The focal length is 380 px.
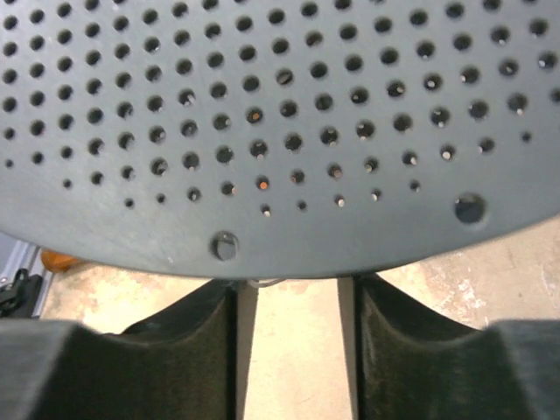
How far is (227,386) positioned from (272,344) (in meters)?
0.28

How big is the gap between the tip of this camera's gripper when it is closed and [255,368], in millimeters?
236

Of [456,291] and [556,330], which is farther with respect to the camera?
[456,291]

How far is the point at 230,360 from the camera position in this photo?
9.0 cm

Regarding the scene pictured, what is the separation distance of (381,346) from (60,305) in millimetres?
527

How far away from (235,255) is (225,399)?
0.113ft

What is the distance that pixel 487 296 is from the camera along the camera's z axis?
0.32 meters

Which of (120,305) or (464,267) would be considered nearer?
(464,267)

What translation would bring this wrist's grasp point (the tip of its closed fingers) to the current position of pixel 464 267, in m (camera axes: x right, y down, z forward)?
(0.166, 0.036, 0.195)

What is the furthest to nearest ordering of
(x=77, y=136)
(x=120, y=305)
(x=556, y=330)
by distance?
(x=120, y=305) > (x=77, y=136) > (x=556, y=330)

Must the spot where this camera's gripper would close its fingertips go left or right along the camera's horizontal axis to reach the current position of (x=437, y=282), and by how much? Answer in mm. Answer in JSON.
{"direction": "right", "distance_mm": 140}

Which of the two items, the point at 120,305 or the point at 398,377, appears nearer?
the point at 398,377

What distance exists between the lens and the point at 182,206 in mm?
106

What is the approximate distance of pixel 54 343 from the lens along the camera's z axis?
34 mm

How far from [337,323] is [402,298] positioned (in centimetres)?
27.1

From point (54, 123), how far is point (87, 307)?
16.91 inches

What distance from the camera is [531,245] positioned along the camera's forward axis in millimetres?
336

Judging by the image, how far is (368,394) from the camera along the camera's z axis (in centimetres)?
8.0

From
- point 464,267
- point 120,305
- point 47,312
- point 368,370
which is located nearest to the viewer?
point 368,370

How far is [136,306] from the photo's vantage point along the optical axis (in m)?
0.45

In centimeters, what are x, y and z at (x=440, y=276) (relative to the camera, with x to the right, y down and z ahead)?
(15.0, 6.2, 34.5)

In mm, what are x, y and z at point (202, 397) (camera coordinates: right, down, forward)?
(-14, 33, 67)

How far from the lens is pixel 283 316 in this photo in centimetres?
37.3

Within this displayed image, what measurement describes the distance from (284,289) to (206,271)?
0.30 meters

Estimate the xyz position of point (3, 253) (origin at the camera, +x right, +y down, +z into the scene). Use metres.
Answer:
(-0.438, 0.069, 0.620)

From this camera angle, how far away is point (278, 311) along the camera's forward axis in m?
0.38

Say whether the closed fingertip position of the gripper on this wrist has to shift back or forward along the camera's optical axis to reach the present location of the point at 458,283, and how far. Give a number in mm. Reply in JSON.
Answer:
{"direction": "forward", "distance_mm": 186}
